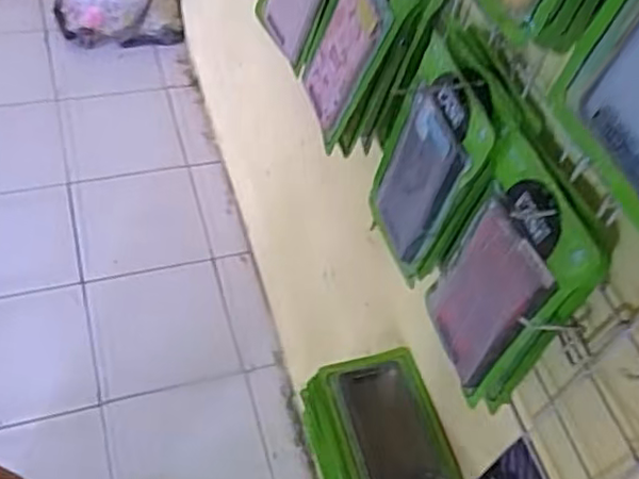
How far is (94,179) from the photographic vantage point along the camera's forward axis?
167.4 cm

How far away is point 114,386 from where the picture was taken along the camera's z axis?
139.1 cm

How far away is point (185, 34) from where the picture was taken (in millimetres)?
1791

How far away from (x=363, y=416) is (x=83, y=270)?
3.213 feet

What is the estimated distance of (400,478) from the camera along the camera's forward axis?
0.721 meters

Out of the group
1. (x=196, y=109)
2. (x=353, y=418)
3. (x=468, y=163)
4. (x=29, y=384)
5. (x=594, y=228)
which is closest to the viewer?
(x=594, y=228)

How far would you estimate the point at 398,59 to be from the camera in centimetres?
59.7

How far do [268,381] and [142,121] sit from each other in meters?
0.770

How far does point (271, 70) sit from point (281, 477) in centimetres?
87.5

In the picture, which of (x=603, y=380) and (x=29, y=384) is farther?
(x=29, y=384)

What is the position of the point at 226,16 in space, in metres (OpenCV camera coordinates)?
(-0.221, -0.528, 1.622)

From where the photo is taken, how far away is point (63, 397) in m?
1.356

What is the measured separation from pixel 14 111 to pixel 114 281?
1.805ft

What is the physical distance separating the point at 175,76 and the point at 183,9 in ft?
0.586

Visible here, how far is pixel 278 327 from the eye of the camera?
152.2cm

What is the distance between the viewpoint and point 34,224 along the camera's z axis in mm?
1584

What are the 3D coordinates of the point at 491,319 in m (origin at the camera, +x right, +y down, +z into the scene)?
(0.129, 0.060, 0.515)

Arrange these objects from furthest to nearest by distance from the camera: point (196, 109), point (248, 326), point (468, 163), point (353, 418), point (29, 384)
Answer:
point (196, 109) > point (248, 326) > point (29, 384) > point (353, 418) > point (468, 163)

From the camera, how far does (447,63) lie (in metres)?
0.506

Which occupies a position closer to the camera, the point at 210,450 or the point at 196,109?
the point at 210,450

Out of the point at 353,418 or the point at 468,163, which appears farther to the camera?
the point at 353,418

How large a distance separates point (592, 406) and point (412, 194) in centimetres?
22.0

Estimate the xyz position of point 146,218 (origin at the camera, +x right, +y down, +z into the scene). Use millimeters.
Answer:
(-408, -49, 1620)
